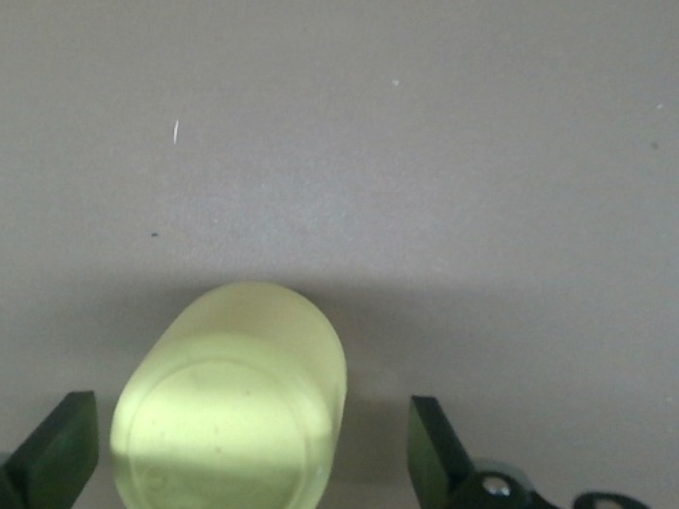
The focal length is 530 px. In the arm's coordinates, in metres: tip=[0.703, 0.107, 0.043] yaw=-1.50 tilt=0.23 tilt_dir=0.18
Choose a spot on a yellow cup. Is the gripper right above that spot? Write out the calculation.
Yellow cup: pixel (227, 420)
Spot straight below the gripper: (257, 409)
Offset right in the picture ≈ -0.004 m
Offset up in the picture ≈ 0.007 m (measured in the arm's xy plane; from this camera angle, the point appears below the landing spot)
Picture right, in the arm's axes = (cos(yaw), sin(yaw)) = (cos(-1.50), sin(-1.50)) = (0.071, -0.997)
Picture up, in the arm's axes = (-sin(yaw), cos(yaw)) = (0.997, 0.071)
Move = offset right × picture right + offset up × picture up = -0.004 × (0.071, -0.997) + 0.007 × (0.997, 0.071) = (0.007, 0.004) m
New position = tip + move = (0.703, 0.107) + (0.007, 0.004) = (0.710, 0.111) m
Distance to move = √(0.007² + 0.004²) = 0.008 m
Lined up (within 0.02 m)? 0.008 < 0.02, so yes
